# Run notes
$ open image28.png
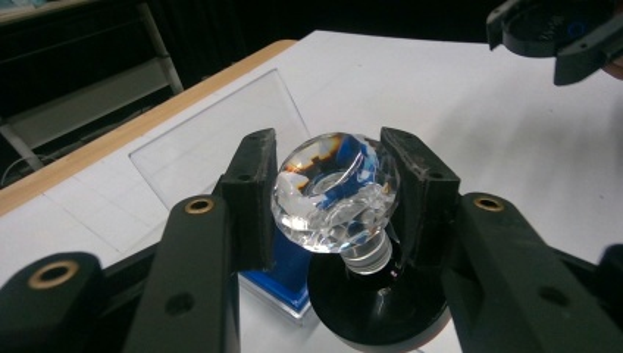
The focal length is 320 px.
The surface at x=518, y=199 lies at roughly 9.8in from the camera.
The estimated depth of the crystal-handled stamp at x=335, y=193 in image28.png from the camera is 3.1in.
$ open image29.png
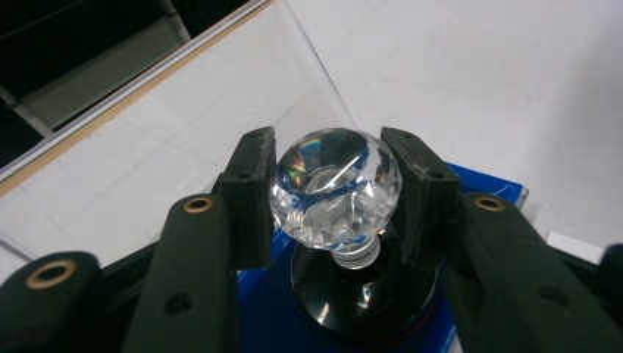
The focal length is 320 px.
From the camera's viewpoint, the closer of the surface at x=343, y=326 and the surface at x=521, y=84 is the surface at x=343, y=326.
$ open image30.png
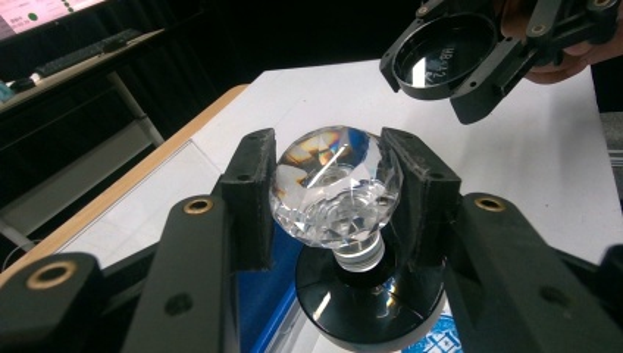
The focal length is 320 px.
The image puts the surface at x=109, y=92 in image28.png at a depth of 60.6in.
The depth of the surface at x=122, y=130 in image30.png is 65.1in.
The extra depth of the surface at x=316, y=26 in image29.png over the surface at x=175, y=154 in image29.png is 3.5in.
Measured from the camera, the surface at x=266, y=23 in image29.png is 14.3in away.
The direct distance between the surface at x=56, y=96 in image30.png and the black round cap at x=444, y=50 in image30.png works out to 48.5in.
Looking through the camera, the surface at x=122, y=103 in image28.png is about 63.0in away.
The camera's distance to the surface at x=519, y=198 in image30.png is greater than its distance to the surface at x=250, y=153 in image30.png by 5.8in.
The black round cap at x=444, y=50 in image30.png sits 7.3in from the camera.
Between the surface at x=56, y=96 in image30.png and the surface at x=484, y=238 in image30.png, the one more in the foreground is the surface at x=484, y=238 in image30.png.
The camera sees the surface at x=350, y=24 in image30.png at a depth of 43.8in.
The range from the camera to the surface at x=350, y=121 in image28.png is 14.4in.
